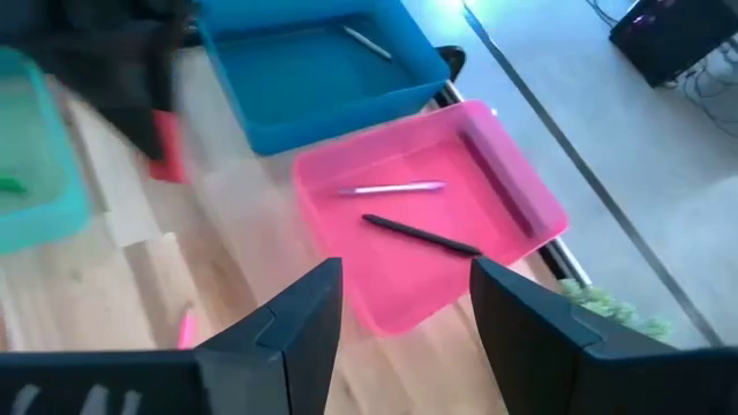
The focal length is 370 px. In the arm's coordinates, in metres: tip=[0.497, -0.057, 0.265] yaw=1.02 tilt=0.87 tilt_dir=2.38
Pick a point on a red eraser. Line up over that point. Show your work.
Red eraser: at (165, 168)
Going straight down, the gripper lands at: (317, 361)
Offset right in the image ≈ -0.112 m
Offset up in the image ≈ 0.085 m
Image right, in the arm's axes = (cos(yaw), sin(yaw)) = (cos(1.02), sin(1.02)) = (0.523, 0.852)
Image up, in the arm's axes = (-sin(yaw), cos(yaw)) = (-0.852, 0.523)
Move = offset right · image right + offset up · image up = -0.112 · (0.523, 0.852) + 0.085 · (-0.852, 0.523) = (-0.131, -0.051) m
Goal = tip + move = (0.497, -0.057) + (-0.131, -0.051) = (0.366, -0.108) m
Length of the move = √((-0.131)² + (-0.051)²) = 0.141 m
Already lined up (within 0.02 m)? 0.141 ≥ 0.02, so no
